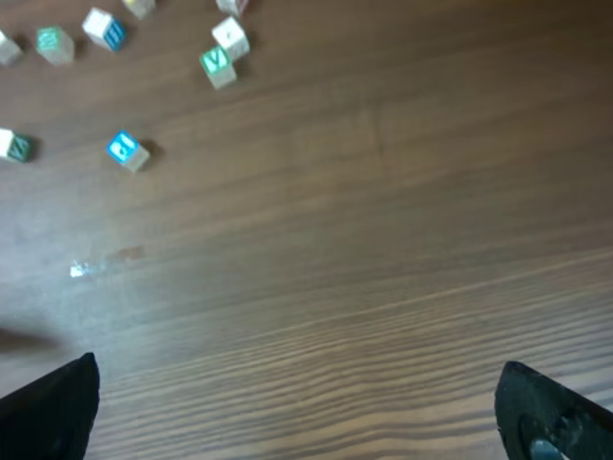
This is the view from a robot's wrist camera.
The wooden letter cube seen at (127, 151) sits 17.0 inches from the gripper's fingertips.
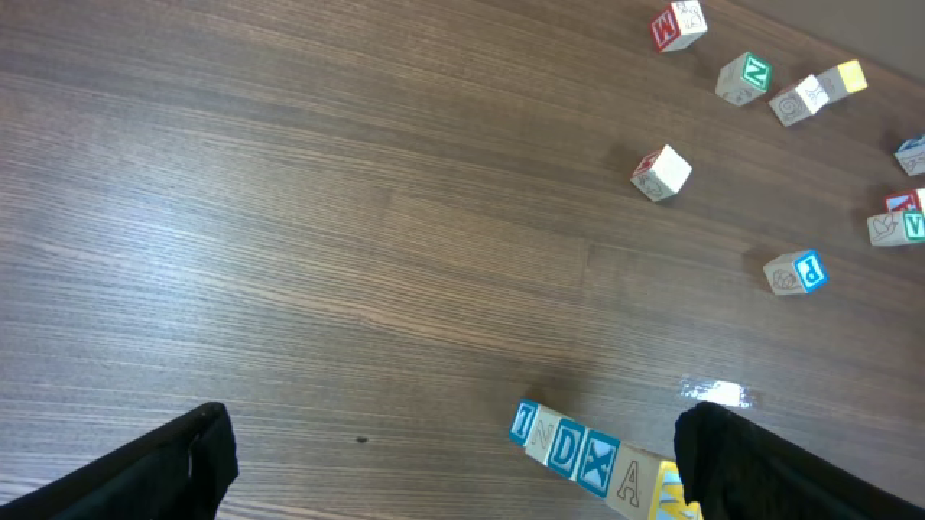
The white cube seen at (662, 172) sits 13.2 inches from the gripper's fingertips.
